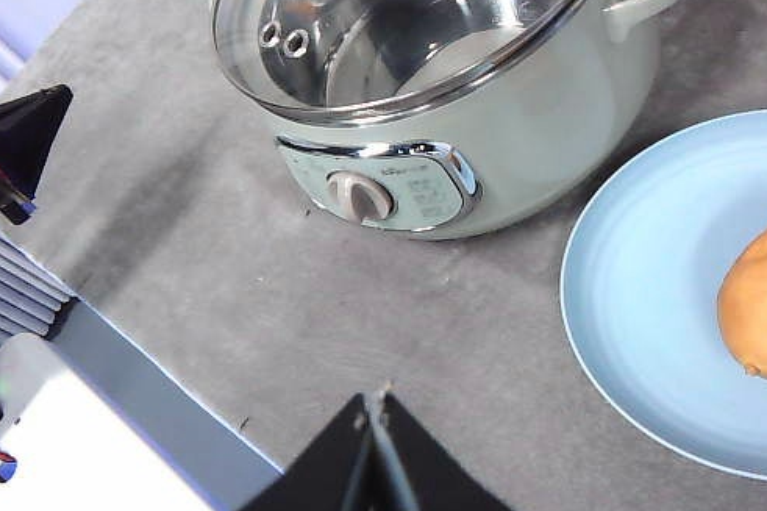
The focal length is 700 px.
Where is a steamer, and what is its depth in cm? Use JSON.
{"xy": [486, 152], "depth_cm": 36.3}
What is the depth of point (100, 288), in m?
0.571
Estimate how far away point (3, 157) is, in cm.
47.5
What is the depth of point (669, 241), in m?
0.393
